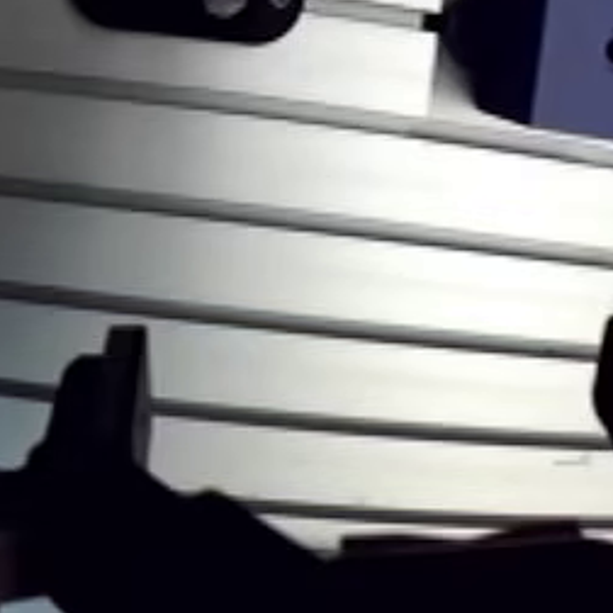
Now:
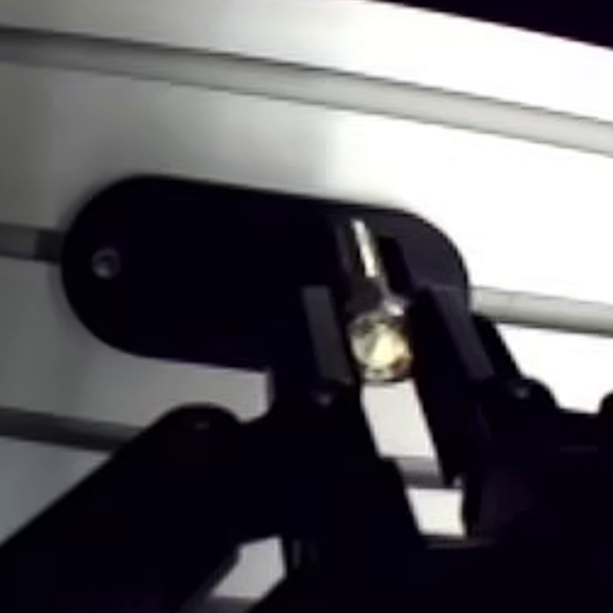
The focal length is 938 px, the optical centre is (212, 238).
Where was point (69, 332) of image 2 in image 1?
[76, 21]
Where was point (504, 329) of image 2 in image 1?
[332, 20]
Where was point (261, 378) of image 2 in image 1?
[184, 48]
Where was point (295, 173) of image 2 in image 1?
out of view
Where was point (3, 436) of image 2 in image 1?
[31, 91]
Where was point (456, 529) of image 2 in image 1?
[312, 150]
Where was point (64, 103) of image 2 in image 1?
out of view
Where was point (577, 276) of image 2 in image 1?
out of view
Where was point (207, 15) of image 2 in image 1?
out of view
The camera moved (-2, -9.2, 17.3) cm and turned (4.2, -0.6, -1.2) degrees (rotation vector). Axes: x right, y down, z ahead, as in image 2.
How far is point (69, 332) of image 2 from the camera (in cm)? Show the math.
Match in image 1: (76, 21)
Lens distortion: too large to triangulate
Depth ≈ 24.2 cm
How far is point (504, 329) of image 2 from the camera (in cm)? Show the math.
Match in image 1: (332, 20)
Lens distortion: too large to triangulate
Depth ≈ 24.7 cm
